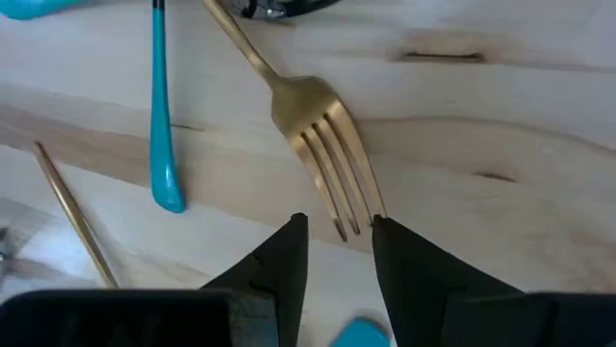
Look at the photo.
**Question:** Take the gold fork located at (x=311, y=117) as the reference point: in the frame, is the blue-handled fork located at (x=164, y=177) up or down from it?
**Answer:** down

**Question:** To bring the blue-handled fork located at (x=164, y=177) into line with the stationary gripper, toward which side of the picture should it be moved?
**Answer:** right

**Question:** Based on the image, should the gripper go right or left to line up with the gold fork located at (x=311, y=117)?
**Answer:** left

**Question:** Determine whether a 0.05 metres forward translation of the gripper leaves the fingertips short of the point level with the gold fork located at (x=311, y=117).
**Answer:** Nope

